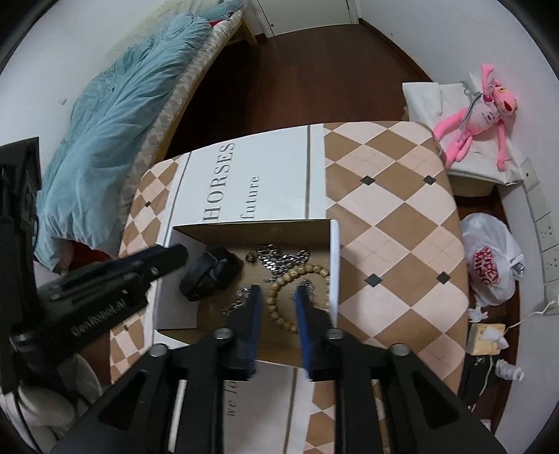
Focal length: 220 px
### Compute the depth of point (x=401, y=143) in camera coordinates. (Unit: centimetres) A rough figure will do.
24 cm

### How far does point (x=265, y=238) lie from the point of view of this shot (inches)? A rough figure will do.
9 in

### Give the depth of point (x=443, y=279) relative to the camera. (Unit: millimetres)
179 mm

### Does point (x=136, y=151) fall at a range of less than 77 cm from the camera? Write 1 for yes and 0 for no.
1

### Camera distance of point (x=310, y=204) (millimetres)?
258 mm

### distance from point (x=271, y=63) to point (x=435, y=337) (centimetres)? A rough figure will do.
176 cm

